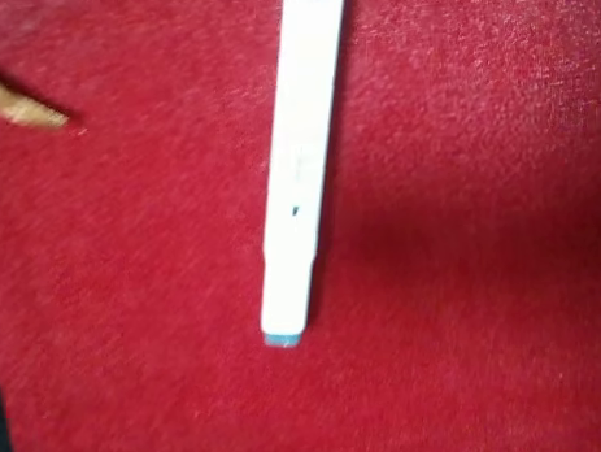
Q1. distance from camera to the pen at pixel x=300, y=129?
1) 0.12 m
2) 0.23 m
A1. 2

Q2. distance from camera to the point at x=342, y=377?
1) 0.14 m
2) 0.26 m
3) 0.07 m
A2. 2

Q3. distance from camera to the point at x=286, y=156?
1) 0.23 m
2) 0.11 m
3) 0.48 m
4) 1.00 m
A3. 1

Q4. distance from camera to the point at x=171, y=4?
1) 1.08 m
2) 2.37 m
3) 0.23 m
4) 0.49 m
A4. 3

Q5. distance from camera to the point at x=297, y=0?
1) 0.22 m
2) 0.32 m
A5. 1

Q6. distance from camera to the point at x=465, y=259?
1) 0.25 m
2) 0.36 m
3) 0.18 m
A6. 1

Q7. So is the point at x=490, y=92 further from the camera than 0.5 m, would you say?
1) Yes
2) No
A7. 2

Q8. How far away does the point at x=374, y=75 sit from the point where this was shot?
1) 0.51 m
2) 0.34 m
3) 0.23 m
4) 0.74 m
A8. 3

